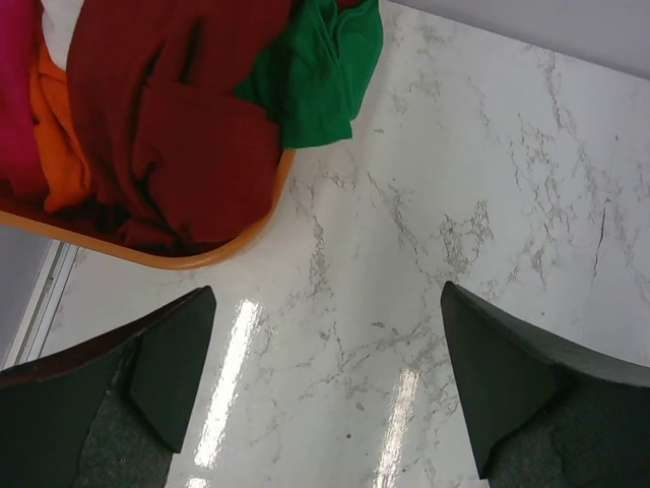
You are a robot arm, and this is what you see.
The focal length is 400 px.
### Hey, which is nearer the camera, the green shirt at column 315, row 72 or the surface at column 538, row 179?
green shirt at column 315, row 72

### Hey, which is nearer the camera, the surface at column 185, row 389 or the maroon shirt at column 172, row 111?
surface at column 185, row 389

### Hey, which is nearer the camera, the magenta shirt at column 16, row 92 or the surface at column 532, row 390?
surface at column 532, row 390

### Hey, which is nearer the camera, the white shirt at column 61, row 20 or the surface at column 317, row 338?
white shirt at column 61, row 20

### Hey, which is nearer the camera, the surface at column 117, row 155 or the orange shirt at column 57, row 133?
surface at column 117, row 155

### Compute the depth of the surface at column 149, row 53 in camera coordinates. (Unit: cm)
19.6

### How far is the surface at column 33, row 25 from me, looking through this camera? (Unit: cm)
28.1

